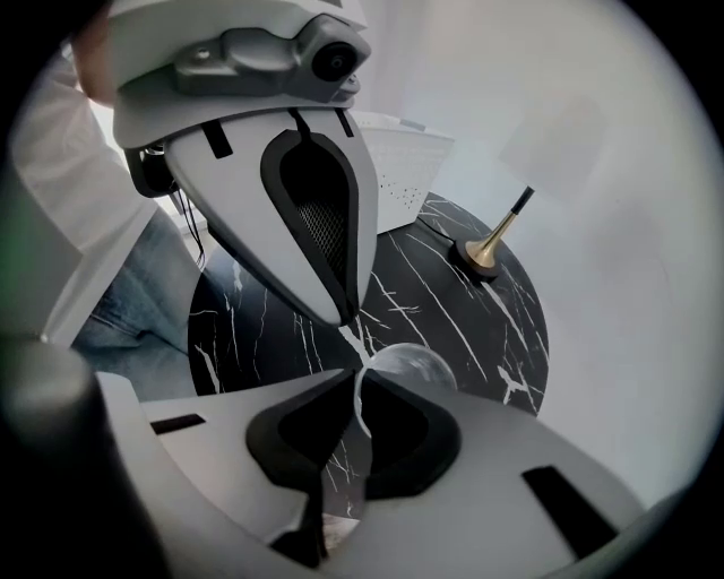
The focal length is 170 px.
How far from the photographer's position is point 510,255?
16.42 inches

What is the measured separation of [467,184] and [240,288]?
0.749m

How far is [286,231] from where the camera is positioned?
0.246 ft

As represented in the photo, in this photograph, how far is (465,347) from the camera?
0.844ft

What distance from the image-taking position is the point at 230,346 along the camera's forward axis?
0.213 m

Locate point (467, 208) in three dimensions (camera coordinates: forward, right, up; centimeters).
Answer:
(54.0, 38.7, 29.3)

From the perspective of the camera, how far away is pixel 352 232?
0.324 ft

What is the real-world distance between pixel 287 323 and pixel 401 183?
1.013 feet

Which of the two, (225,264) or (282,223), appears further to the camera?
(225,264)

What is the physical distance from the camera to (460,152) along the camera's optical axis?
48.4cm

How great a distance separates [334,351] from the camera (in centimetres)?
23.5

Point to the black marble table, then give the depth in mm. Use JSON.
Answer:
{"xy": [453, 329], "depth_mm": 273}

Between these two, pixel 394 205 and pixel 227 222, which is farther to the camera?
pixel 394 205

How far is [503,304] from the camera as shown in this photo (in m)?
0.314

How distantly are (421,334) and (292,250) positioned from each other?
0.244 m

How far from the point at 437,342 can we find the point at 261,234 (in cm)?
27.6

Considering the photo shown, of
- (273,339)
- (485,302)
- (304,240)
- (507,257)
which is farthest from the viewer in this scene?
(507,257)

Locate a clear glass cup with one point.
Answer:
(414, 366)

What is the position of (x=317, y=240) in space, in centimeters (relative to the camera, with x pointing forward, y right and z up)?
(10.3, -2.8, 3.0)
